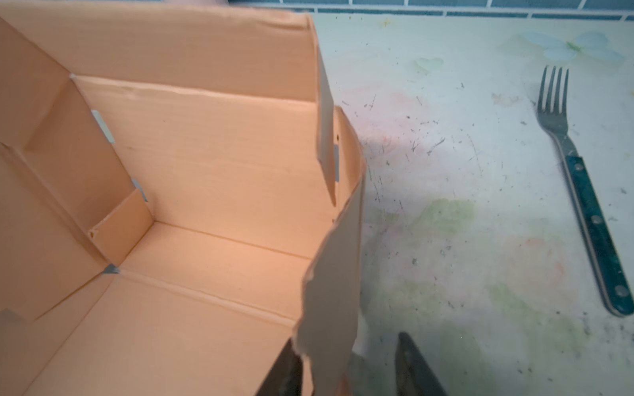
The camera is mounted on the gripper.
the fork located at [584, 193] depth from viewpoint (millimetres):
175
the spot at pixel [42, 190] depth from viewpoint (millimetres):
157
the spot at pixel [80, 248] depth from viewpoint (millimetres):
179
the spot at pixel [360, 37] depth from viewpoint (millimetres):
391
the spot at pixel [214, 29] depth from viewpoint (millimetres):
102
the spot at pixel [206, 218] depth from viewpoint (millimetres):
199
